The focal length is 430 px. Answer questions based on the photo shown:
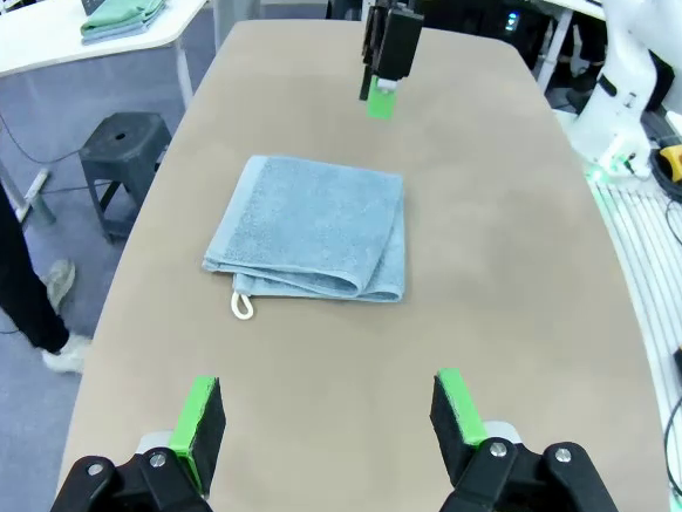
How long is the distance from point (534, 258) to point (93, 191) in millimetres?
1426

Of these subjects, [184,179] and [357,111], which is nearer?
[184,179]

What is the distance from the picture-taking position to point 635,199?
2.457ft

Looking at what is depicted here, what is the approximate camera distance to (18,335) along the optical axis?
1256mm

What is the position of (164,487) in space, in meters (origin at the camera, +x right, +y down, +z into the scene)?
(-0.038, 0.050, 0.077)

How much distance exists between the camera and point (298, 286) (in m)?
0.416

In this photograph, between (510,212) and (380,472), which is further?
(510,212)

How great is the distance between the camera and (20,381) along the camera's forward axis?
1159 mm

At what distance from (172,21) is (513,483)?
3.438ft

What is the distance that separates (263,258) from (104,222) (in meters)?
1.340

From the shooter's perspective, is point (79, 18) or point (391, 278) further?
point (79, 18)

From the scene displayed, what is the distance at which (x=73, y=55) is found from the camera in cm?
76.1

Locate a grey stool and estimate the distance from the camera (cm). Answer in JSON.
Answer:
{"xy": [123, 149], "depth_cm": 122.8}

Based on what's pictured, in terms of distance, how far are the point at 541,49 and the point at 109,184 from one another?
6.809ft

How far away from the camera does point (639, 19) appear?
1.737ft

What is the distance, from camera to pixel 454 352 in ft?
1.271

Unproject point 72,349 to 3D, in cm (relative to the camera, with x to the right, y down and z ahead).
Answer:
(-88.5, 30.3, 118.2)

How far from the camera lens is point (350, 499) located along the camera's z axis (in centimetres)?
30.4
